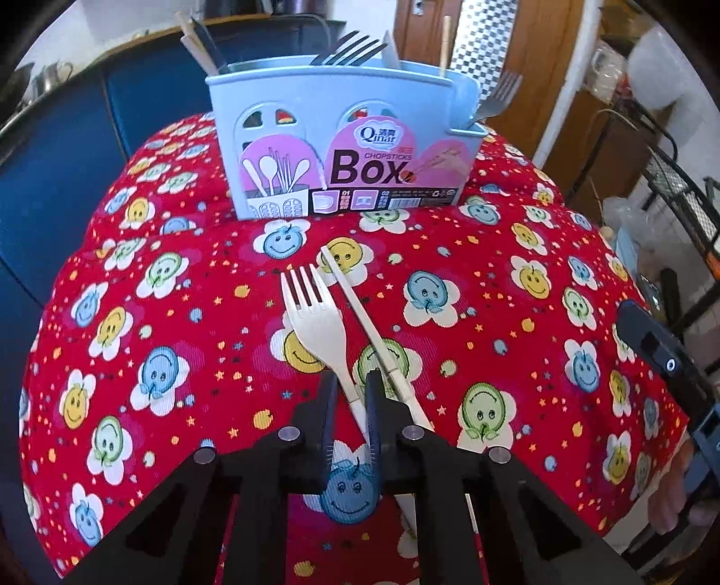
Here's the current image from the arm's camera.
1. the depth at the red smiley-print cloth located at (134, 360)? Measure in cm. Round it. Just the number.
12
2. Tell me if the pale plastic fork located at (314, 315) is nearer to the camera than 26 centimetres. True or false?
True
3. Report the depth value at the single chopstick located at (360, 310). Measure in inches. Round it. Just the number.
6
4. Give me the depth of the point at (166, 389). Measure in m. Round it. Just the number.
0.12
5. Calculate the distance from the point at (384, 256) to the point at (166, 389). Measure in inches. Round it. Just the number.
6
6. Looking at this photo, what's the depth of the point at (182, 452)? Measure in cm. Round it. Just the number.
10
